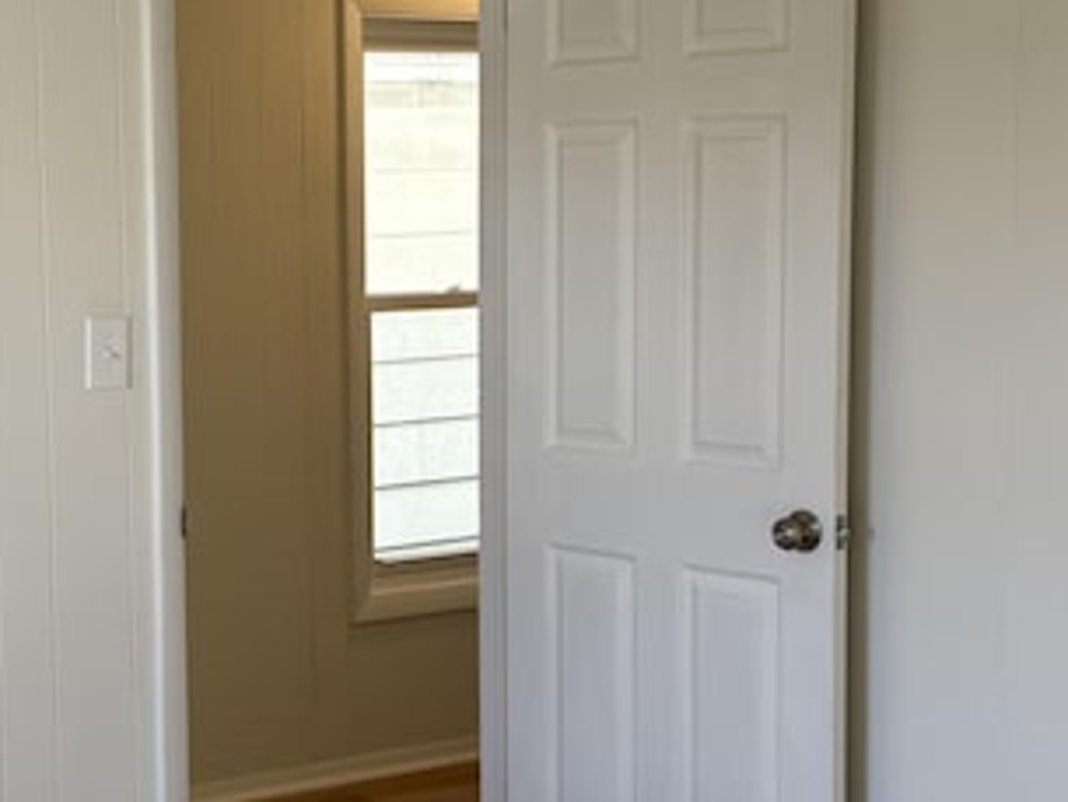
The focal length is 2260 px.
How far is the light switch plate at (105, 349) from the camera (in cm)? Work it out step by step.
Edge pixels: (107, 315), (107, 391)
Physical size ≈ 12.8 cm
Apparent size = 391 - 315 = 76 px
Distance from the camera = focal length * physical size / apparent size = 2260 * 12.8 / 76 = 380.6 cm
